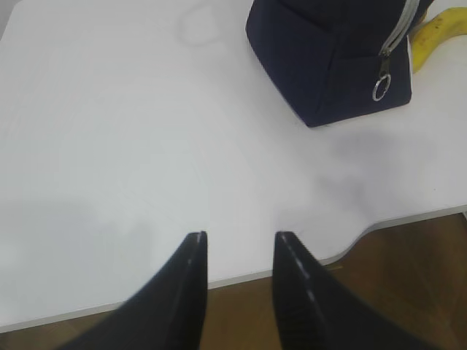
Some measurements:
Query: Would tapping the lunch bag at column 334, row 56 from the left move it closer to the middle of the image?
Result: no
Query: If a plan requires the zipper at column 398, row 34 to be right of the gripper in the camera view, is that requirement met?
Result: yes
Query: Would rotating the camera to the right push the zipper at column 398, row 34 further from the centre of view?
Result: no
